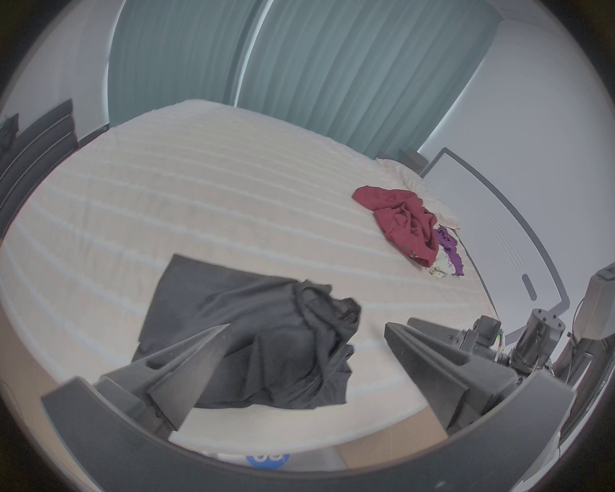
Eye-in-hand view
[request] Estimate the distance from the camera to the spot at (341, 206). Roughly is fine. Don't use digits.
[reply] fifty centimetres
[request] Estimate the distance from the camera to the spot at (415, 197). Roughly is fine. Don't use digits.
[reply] sixty centimetres
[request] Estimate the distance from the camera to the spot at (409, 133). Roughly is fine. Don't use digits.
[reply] one hundred twenty-nine centimetres
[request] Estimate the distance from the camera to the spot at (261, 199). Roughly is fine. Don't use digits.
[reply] thirty-eight centimetres
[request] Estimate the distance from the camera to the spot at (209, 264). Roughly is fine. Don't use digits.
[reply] twenty-three centimetres
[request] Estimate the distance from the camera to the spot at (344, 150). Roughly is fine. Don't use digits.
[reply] one hundred centimetres
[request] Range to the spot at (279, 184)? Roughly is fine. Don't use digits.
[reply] forty-five centimetres
